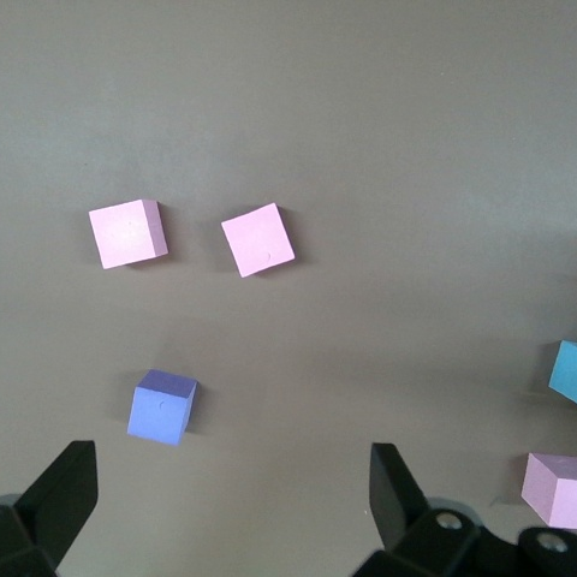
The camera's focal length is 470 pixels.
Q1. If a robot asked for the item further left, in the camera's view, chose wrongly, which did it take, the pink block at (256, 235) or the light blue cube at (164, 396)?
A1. the pink block

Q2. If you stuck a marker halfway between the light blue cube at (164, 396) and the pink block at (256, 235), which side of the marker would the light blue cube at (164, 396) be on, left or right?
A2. left

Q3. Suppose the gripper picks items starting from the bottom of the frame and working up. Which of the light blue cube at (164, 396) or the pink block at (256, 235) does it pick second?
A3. the pink block

